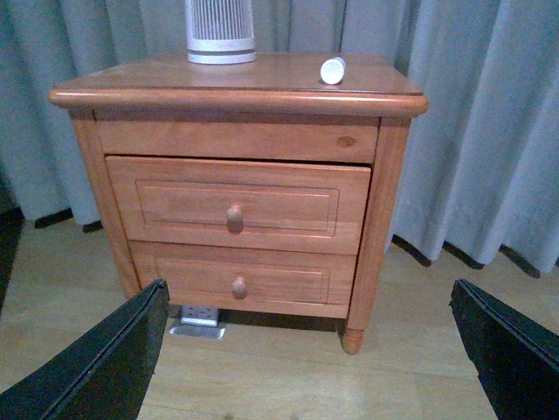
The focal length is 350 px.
Estimate the physical length of the drawer from the picture. Measure in inches.
I'd guess 14.6 in.
Give the depth of the nightstand relative to the camera. Measure in inches.
18.4 in.
What distance is the drawer from the camera at? Measure in inches.
Around 20.1 in.
camera to the white power strip distance pls
Measure in inches.
Somewhere near 28.4 in.
